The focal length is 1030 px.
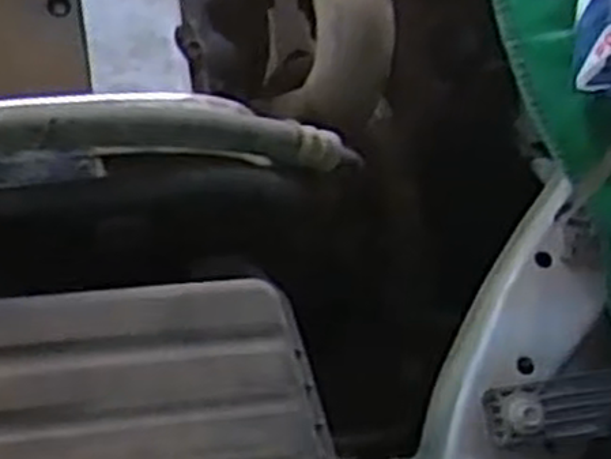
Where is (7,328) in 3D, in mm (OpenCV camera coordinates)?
(-138, 46, 462)

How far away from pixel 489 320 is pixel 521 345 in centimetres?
2.2

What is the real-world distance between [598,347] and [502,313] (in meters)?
0.05

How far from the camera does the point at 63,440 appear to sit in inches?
18.04

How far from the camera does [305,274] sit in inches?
26.28

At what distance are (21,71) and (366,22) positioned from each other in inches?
7.82

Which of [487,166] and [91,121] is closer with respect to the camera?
[91,121]

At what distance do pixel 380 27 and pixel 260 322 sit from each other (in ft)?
0.65

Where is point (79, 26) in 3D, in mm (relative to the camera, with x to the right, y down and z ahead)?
(-124, -112, 562)

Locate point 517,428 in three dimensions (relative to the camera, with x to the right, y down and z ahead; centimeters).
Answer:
(10.8, 10.2, 53.7)

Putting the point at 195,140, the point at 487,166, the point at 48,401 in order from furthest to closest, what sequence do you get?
the point at 487,166 > the point at 195,140 > the point at 48,401

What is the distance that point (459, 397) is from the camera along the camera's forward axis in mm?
557

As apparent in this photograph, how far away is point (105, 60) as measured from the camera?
559 mm

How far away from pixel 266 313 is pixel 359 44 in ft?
0.60

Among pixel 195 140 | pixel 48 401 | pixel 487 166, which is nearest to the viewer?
pixel 48 401

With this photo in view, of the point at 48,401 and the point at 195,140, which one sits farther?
the point at 195,140

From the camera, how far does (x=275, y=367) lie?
1.662 ft

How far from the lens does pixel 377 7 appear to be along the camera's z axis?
60.1 centimetres

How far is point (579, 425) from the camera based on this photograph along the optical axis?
0.56 metres

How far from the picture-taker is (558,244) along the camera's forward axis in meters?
0.59

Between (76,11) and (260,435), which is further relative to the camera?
(76,11)

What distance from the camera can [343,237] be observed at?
674 mm

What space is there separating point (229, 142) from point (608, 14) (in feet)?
0.72
